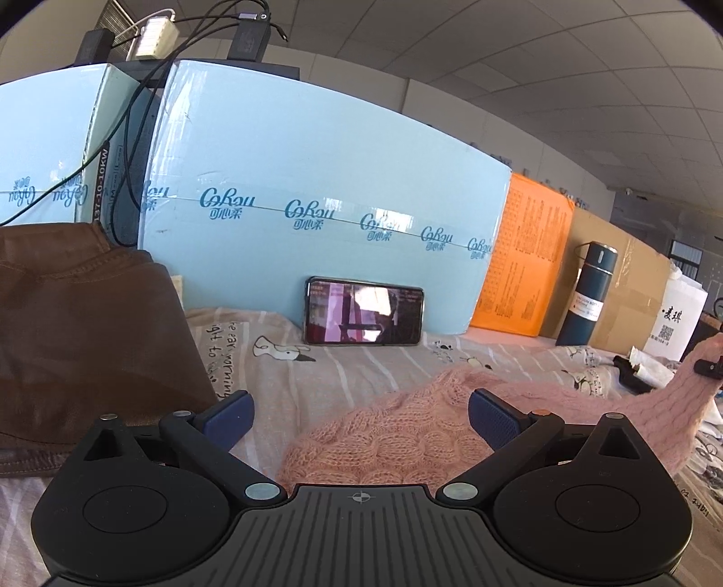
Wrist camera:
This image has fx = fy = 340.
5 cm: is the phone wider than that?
yes
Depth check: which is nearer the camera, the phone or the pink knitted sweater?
pink knitted sweater
